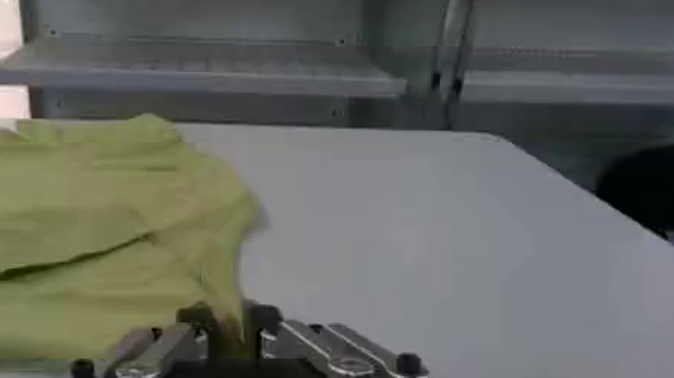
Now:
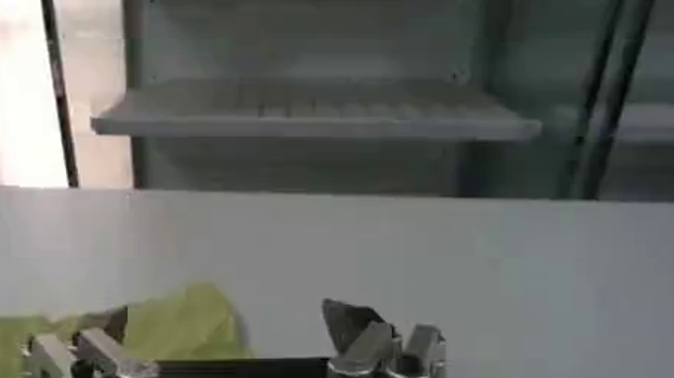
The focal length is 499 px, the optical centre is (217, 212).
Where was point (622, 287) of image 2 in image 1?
[391, 188]
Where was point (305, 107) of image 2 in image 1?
[195, 63]
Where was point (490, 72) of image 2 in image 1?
[371, 39]
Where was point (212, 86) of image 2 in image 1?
[109, 42]
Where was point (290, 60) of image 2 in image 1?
[188, 20]
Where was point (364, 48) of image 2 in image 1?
[258, 11]
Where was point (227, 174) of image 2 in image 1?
hidden
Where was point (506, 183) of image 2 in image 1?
hidden
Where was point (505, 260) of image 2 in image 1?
[307, 170]
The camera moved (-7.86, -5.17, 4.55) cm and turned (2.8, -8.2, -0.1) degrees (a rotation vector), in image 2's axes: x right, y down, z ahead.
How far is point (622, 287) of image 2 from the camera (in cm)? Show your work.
Same point in image 1: (391, 188)
Lens distortion: small
Without the rotation = (391, 188) rotated by (-2.8, 8.2, 0.1) degrees = (476, 212)
Parallax in x = 476 - 622 = -146 px
Pixels from centre = 476 - 217 = 259 px
Depth = (focal length * move right - pixels from centre * move ahead) / parallax = (499 * (-7.86) - 259 * 4.55) / (-146) = (-3922.14 - 1178.45) / (-146) = -5100.59 / (-146) = 34.9 cm
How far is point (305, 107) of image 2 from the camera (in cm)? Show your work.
Same point in image 1: (195, 63)
Lens distortion: small
Without the rotation = (195, 63) rotated by (-2.8, 8.2, 0.1) degrees = (267, 89)
Parallax in x = 267 - 305 = -38 px
Pixels from centre = 267 - 217 = 50 px
Depth = (focal length * move right - pixels from centre * move ahead) / parallax = (499 * (-7.86) - 50 * 4.55) / (-38) = (-3922.14 - 227.5) / (-38) = -4149.64 / (-38) = 109.2 cm
